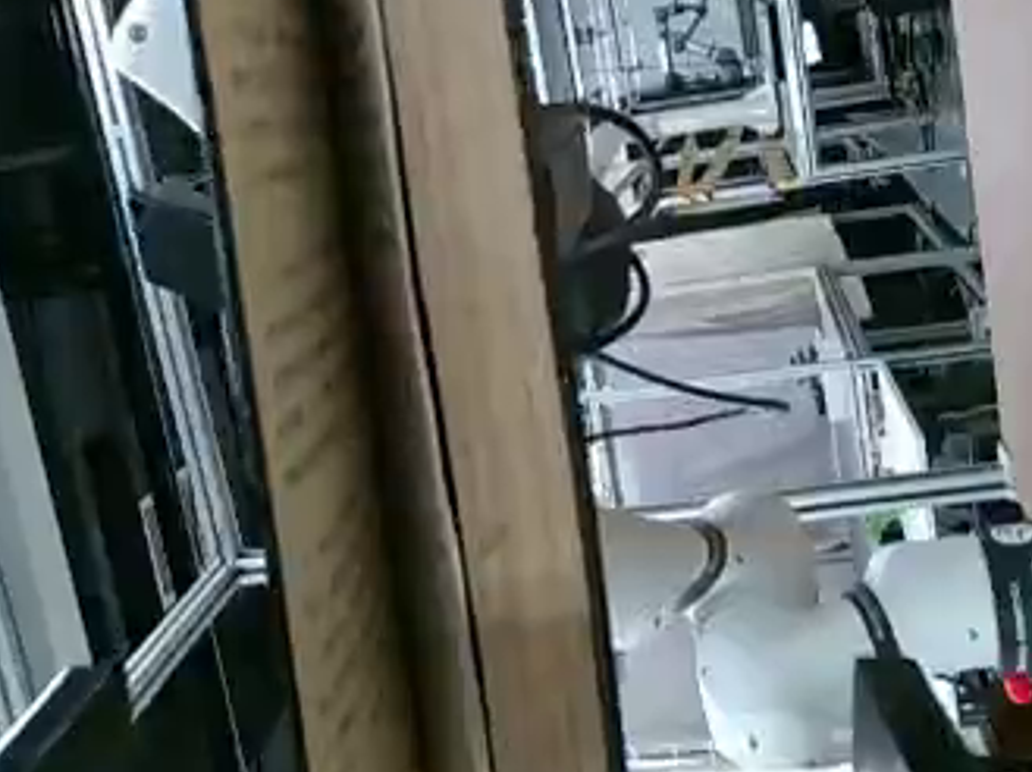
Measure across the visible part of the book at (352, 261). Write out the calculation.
True size ≈ 4.8 cm
Edges: (232, 281), (539, 231)
Size in the image = √((539 - 232)² + (281 - 231)²) = 311 px
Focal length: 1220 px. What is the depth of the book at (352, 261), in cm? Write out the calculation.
Depth = focal length × true size / size in the image = 1220 × 4.8 / 311 = 18.8 cm
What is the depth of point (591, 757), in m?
0.190
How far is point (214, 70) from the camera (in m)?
0.188
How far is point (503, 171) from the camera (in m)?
0.191
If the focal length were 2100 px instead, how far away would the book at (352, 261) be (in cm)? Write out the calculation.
Depth = focal length × true size / size in the image = 2100 × 4.8 / 311 = 32.4 cm
